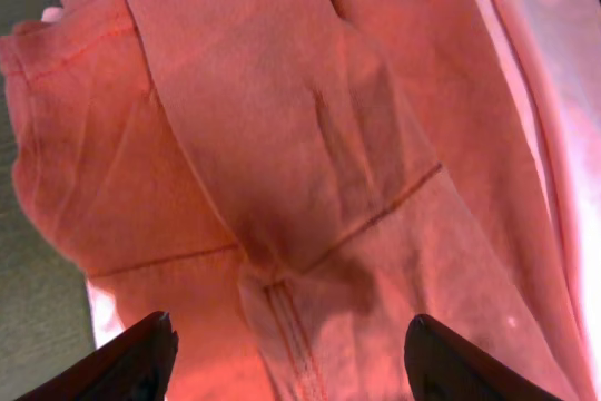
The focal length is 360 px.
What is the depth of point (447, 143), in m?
0.134
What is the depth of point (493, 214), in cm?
13.0
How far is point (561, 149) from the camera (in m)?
0.142
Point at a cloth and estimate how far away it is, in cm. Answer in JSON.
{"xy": [284, 179], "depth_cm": 11.5}
